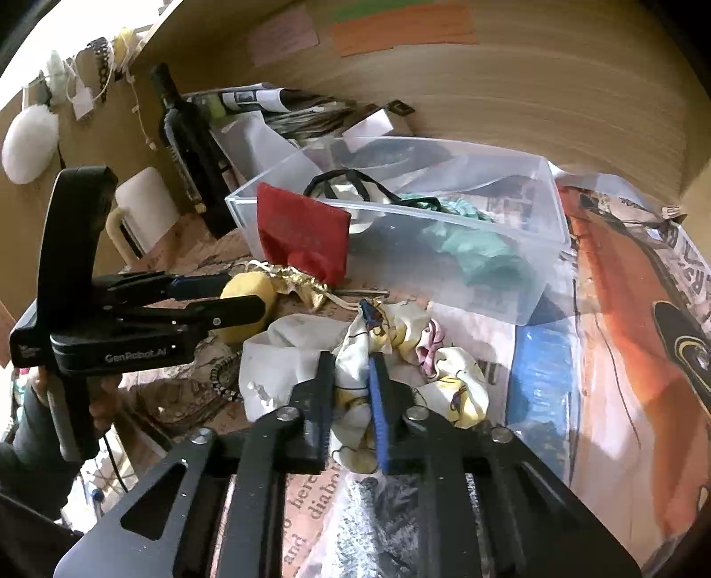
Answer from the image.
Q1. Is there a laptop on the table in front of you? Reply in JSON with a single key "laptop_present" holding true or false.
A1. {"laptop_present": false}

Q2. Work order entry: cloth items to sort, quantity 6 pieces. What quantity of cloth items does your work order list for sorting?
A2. 6 pieces

Q3. Any idea how far the spot at <480, 254> is from the patterned cream cloth at <400, 356>?
A3. 2.6 inches

Q4. Say the depth of the surface at <421, 152>.
A4. 9.7 inches

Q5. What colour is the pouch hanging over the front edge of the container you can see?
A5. The pouch is red.

Q6. Of the surface at <323, 87> and the spot at <480, 254>, which is a longer way from the camera?
A6. the surface at <323, 87>

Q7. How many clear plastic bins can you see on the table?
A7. There is one clear plastic bin on the table.

